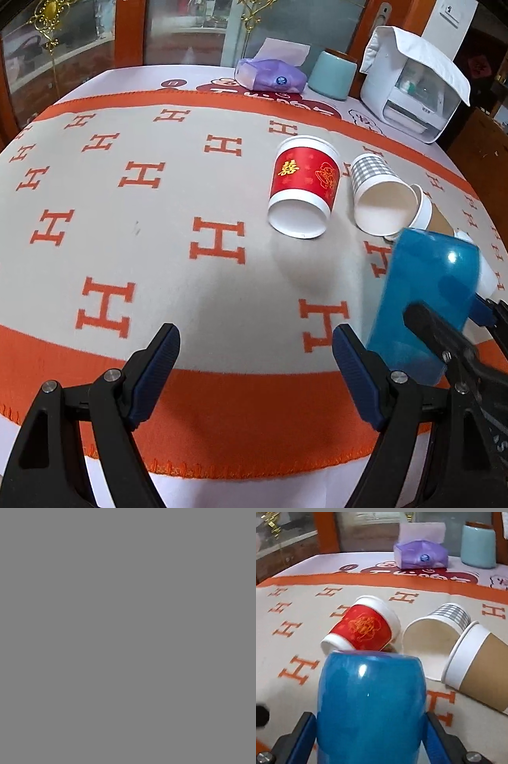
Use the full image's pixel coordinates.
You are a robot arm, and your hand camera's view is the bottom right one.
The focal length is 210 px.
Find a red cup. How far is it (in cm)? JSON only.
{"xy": [362, 631], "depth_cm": 21.5}
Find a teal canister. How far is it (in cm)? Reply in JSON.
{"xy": [478, 543], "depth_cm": 44.6}
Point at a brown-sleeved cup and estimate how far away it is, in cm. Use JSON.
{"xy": [490, 670], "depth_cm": 15.5}
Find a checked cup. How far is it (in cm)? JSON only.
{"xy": [436, 634], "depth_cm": 19.2}
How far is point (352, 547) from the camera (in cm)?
75.3
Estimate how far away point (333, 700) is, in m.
0.103
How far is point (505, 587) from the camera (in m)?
0.388
